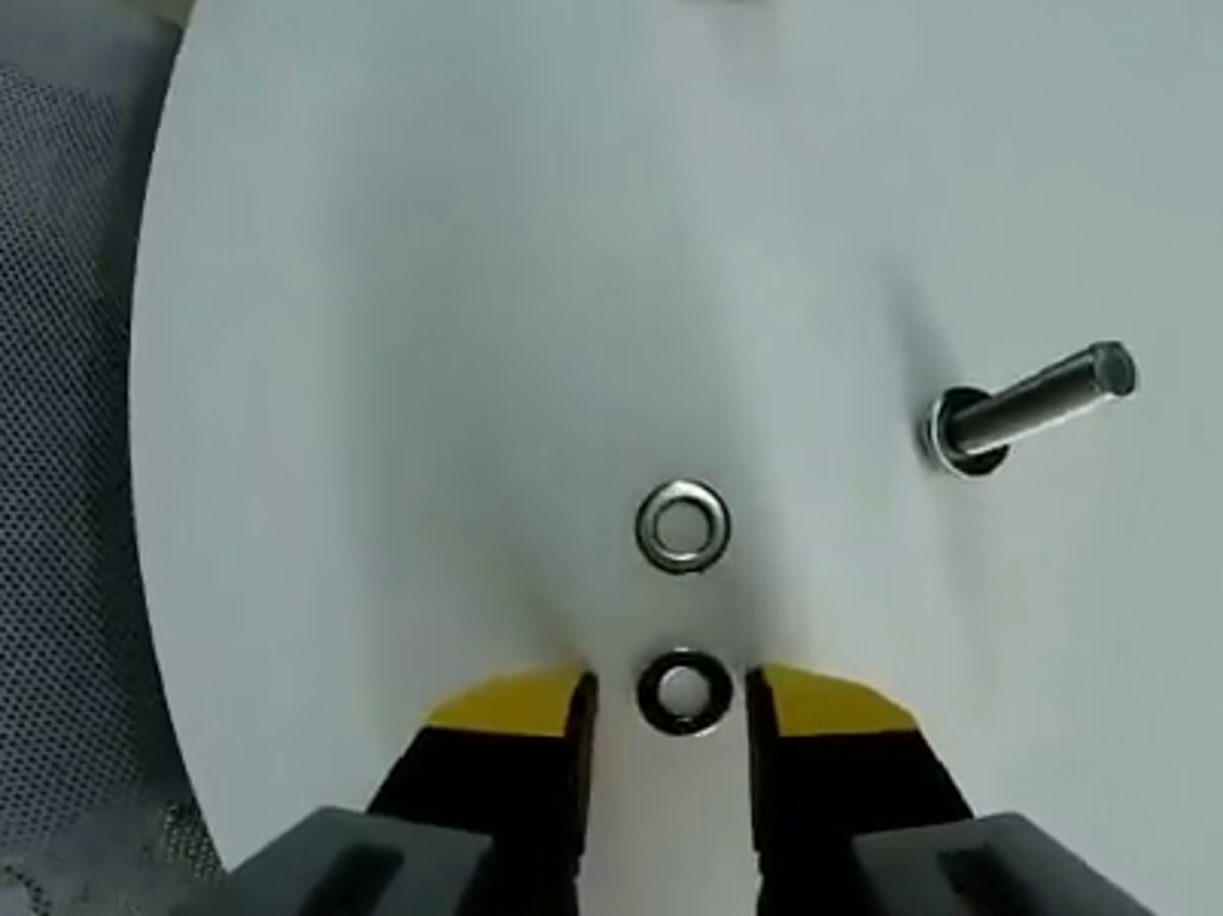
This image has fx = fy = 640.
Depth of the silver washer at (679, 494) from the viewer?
0.132m.
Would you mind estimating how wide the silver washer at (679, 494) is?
0.019m.
